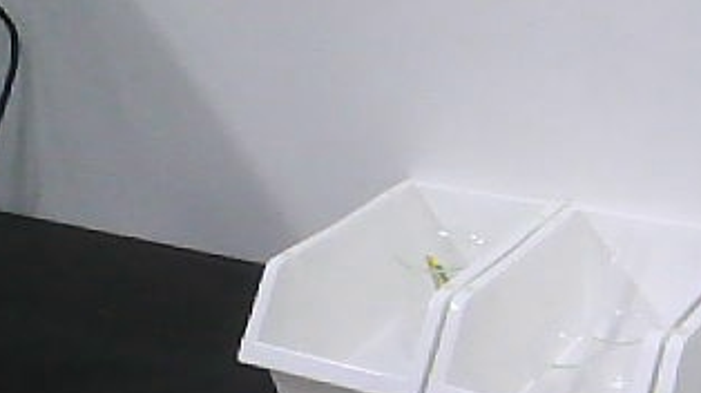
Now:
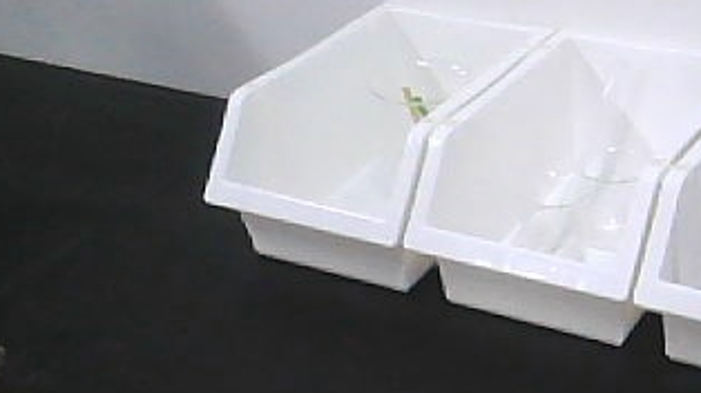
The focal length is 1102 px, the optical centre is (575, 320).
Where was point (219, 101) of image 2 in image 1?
[257, 267]
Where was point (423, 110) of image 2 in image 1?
[443, 277]
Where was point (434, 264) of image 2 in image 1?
out of view
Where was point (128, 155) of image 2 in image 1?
[165, 315]
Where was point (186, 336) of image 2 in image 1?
out of view
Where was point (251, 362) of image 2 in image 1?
out of view
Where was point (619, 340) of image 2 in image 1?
out of view
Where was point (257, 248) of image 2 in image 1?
out of view
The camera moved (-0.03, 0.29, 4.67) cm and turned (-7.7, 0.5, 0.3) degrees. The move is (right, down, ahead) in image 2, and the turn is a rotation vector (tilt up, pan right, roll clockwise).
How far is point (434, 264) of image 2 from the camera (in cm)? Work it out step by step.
In image 1: out of view, so can't triangulate
Depth: about 77.3 cm
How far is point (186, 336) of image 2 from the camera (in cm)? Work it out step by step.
In image 1: out of view, so can't triangulate
Depth: about 72.3 cm
